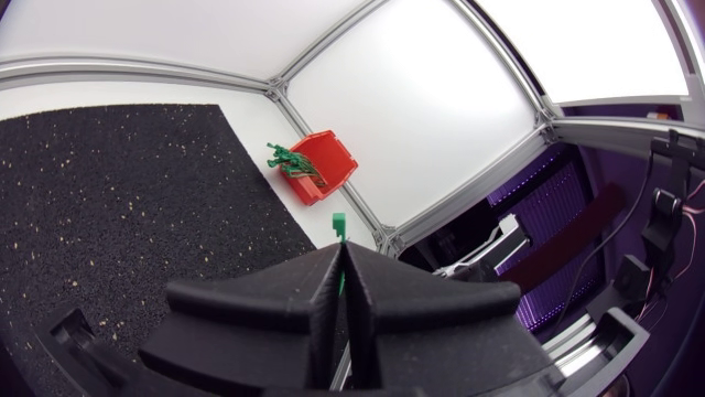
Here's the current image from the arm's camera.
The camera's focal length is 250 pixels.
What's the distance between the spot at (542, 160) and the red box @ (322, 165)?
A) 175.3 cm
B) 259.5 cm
B
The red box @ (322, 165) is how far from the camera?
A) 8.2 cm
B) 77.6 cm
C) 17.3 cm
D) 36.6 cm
B
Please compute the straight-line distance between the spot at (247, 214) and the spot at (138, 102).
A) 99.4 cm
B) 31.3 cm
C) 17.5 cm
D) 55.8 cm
B
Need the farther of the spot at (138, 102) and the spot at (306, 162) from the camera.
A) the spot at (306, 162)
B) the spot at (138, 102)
A
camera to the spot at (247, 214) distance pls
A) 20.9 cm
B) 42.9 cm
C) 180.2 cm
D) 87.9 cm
B
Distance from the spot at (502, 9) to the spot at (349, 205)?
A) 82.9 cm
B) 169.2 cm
A
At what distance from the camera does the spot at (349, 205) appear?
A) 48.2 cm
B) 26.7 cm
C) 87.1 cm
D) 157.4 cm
C
